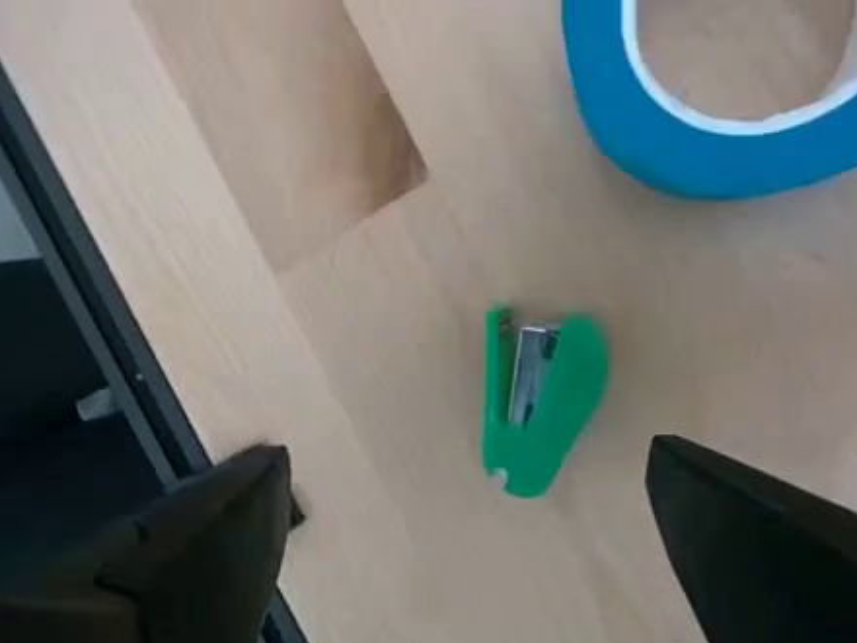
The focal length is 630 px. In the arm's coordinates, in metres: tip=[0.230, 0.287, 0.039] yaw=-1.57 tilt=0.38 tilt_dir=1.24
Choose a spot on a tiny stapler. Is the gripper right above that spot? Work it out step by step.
Tiny stapler: at (540, 398)
Where the gripper would land: (502, 414)
Offset right in the image ~ 0.008 m
Offset up in the image ~ 0.004 m
Image right, in the arm's axes = (cos(yaw), sin(yaw)) = (cos(-1.57), sin(-1.57)) = (0.001, -1.000)
Image up, in the arm's axes = (-sin(yaw), cos(yaw)) = (1.000, 0.001)
Move = offset right * image right + offset up * image up = 0.008 * (0.001, -1.000) + 0.004 * (1.000, 0.001) = (0.004, -0.008) m
New position = tip + move = (0.230, 0.287) + (0.004, -0.008) = (0.234, 0.279) m
Distance to move = sqrt(0.004**2 + (-0.008)**2) = 0.009 m
Lined up (within 0.02 m)? 0.009 < 0.02, so yes
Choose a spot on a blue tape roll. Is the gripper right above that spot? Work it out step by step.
Blue tape roll: at (756, 98)
Where the gripper would land: (502, 414)
Offset right in the image ~ 0.043 m
Offset up in the image ~ 0.063 m
Image right, in the arm's axes = (cos(yaw), sin(yaw)) = (cos(-1.57), sin(-1.57)) = (0.001, -1.000)
Image up, in the arm's axes = (-sin(yaw), cos(yaw)) = (1.000, 0.001)
Move = offset right * image right + offset up * image up = 0.043 * (0.001, -1.000) + 0.063 * (1.000, 0.001) = (0.063, -0.043) m
New position = tip + move = (0.230, 0.287) + (0.063, -0.043) = (0.293, 0.244) m
Distance to move = sqrt(0.063**2 + (-0.043)**2) = 0.076 m
Lined up (within 0.02 m)? 0.076 >= 0.02, so no
